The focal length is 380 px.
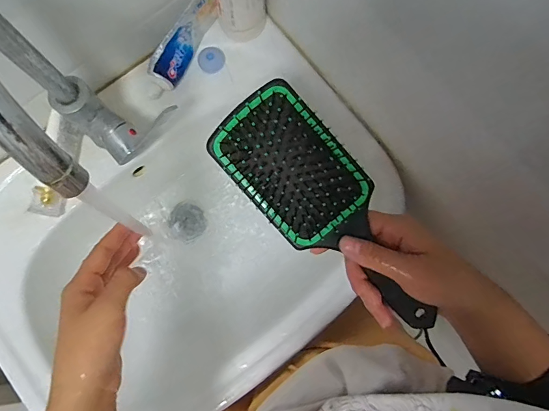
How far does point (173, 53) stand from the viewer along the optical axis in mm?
491

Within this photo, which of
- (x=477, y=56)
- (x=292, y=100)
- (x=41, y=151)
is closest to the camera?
(x=41, y=151)

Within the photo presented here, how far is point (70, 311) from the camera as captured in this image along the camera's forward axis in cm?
26.8

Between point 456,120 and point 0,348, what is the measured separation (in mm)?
583

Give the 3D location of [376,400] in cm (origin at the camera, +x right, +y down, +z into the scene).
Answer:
(8.1, 15.6, 30.9)

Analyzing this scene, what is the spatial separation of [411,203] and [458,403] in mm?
293

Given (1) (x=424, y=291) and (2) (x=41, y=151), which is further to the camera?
(1) (x=424, y=291)

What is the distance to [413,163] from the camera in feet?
1.56

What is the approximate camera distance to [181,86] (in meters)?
0.51

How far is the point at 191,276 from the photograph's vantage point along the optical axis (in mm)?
592

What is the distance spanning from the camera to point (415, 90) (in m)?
0.39

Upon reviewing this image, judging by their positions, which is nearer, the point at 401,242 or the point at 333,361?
the point at 401,242

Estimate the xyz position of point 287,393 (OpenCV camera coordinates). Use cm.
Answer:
(1.3, 20.0, 40.4)

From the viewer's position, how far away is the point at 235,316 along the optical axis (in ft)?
1.90

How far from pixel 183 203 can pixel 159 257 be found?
93 mm

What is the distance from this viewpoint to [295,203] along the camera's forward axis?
0.28 metres

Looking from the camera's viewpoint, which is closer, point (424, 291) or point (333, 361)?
point (424, 291)

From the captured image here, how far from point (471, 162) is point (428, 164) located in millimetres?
61

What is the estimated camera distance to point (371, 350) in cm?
41.4

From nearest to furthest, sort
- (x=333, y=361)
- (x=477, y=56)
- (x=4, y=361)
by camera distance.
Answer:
(x=477, y=56), (x=333, y=361), (x=4, y=361)

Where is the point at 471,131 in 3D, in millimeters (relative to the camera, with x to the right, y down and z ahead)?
(184, -70, 367)

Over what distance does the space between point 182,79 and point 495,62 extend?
0.37 m

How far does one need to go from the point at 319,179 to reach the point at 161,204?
1.343 feet
